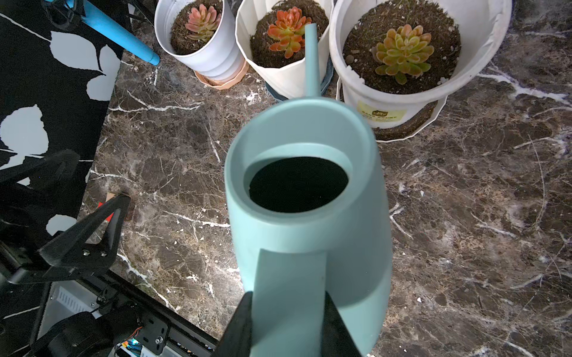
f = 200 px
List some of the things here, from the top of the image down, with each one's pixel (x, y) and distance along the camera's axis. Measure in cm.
- blue tube: [94, 18], 35.9 cm
- succulent plant: [203, 23], 33.7 cm
- white plastic flower pot: [483, 24], 20.8 cm
- succulent plant: [288, 29], 28.7 cm
- succulent plant: [405, 50], 23.5 cm
- white plastic flower pot: [221, 59], 34.7 cm
- white plastic flower pot: [288, 81], 29.7 cm

